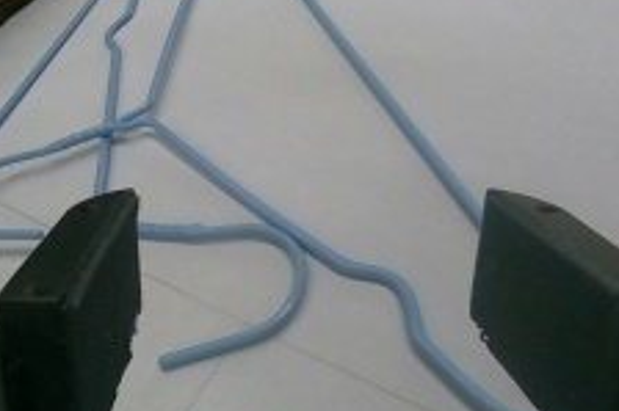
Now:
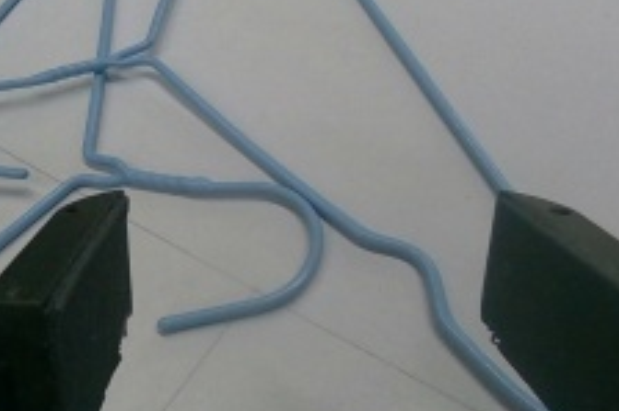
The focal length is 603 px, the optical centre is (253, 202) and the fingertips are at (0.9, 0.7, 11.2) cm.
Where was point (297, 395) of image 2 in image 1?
out of view
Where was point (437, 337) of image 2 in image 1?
[414, 355]
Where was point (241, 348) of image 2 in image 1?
[234, 378]
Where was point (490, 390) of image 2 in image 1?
[465, 402]
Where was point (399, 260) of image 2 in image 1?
[377, 285]
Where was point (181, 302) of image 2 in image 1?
[180, 339]
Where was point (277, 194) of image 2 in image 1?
[265, 233]
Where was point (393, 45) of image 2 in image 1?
[370, 85]
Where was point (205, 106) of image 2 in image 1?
[198, 158]
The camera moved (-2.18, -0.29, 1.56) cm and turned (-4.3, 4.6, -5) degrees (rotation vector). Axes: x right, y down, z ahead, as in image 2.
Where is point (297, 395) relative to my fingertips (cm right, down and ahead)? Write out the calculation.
In image 1: out of view, so can't triangulate
Depth ≈ 16.5 cm
Right of the camera = (x − centre x) × depth ÷ focal length = (297 − 253) × 16.5 ÷ 603 = 1.2 cm
Down from the camera = (y − centre y) × depth ÷ focal length = (395 − 202) × 16.5 ÷ 603 = 5.3 cm
From the fingertips = (right, down, depth) − fingertips = (1.2, 5.3, 16.5) − (0.9, 0.7, 11.2) = (0.3, 4.6, 5.3) cm
Is that point where the fingertips would close? no
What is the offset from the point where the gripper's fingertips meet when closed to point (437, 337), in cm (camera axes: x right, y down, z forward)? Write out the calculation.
In image 1: (414, 355)
Lens distortion: small
Without the rotation = (414, 355) rotated by (4.3, -4.6, 5) degrees = (350, 316)
Disparity in x = 350 − 437 = -87 px
Pixels from centre = 350 − 253 = 97 px
Depth = (focal length × move right − pixels from centre × move ahead) ÷ disparity = (603 × (-2.18) − 97 × 1.56) ÷ (-87) = (-1314.54 − 151.32) ÷ (-87) = -1465.86 ÷ (-87) = 16.8 cm
Right of the camera = (x − centre x) × depth ÷ focal length = (437 − 253) × 16.8 ÷ 603 = 5.1 cm
Down from the camera = (y − centre y) × depth ÷ focal length = (337 − 202) × 16.8 ÷ 603 = 3.8 cm
From the fingertips = (right, down, depth) − fingertips = (5.1, 3.8, 16.8) − (0.9, 0.7, 11.2) = (4.2, 3.1, 5.6) cm
Is that point where the fingertips would close? no
